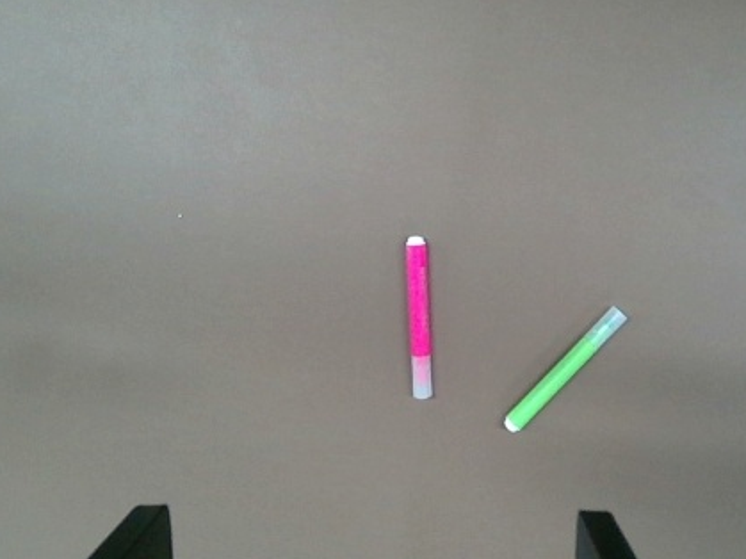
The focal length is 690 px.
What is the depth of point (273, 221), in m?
0.568
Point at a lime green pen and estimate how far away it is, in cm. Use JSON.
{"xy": [565, 369], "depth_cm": 55.7}
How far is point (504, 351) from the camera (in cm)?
56.9
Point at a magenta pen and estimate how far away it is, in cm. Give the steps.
Position in the image: (419, 319)
Opposite edges: (415, 237), (422, 399)
Apparent size = sqrt((422 - 415)**2 + (399 - 237)**2) = 162 px
Physical size ~ 13.4 cm
Distance = focal length * physical size / apparent size = 690 * 13.4 / 162 = 57.1 cm
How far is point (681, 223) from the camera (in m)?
0.549
